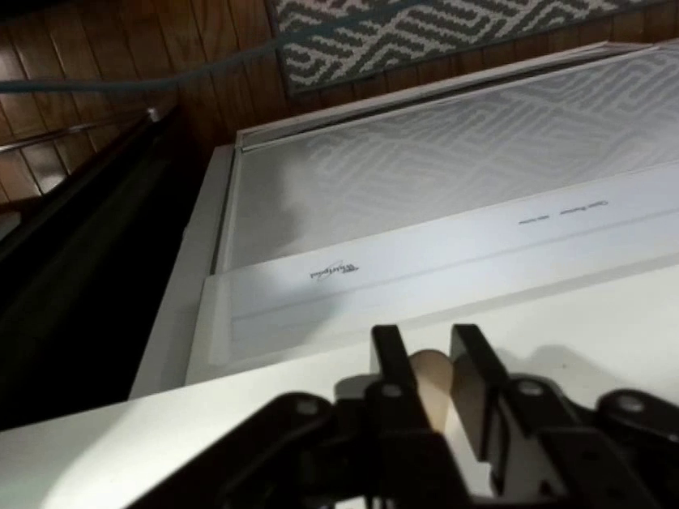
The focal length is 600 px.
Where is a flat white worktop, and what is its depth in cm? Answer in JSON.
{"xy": [139, 445], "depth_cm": 19.8}
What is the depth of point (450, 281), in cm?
32.1
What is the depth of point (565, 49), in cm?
100.7
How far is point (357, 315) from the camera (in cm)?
31.5
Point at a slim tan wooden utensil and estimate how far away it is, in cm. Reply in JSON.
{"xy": [434, 386], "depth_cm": 17.7}
